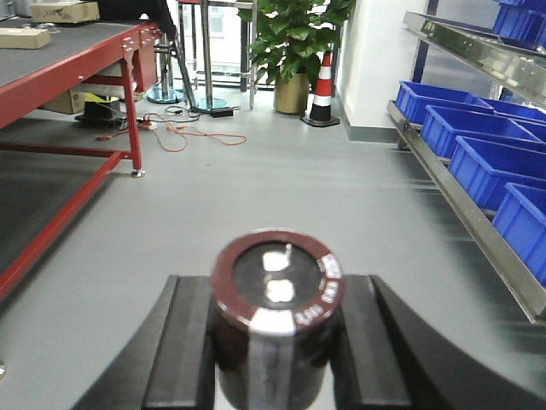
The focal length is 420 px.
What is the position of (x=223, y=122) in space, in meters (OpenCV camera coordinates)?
(-0.373, -0.522, 3.185)

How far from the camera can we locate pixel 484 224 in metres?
1.50

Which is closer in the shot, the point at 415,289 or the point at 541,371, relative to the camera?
the point at 541,371

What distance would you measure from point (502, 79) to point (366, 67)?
1.37 m

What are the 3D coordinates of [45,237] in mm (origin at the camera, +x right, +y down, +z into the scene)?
(-881, 176, 1643)

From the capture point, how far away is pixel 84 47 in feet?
5.63

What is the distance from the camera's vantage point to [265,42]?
126.20 inches

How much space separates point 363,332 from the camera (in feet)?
0.32

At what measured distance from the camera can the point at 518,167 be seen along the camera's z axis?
71.50 inches

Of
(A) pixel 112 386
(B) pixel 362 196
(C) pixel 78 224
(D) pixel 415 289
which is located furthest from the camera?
(B) pixel 362 196

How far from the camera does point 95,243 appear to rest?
1.85 metres

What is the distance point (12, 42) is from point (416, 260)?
1884 mm

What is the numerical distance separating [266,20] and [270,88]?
82.5cm

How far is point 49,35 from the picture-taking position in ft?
6.25

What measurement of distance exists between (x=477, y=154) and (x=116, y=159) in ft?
5.86

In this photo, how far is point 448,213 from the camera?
218.4 cm

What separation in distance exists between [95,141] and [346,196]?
65.59 inches

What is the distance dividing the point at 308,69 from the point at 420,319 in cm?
327.7

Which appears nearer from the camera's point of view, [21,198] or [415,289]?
[415,289]

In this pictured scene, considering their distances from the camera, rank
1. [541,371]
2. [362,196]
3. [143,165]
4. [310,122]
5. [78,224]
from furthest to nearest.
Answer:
[310,122] > [143,165] > [362,196] > [78,224] > [541,371]

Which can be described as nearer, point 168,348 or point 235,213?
point 168,348

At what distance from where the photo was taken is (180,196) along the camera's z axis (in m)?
2.23

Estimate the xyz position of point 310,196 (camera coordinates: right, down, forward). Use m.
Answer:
(0.199, 0.029, 2.274)
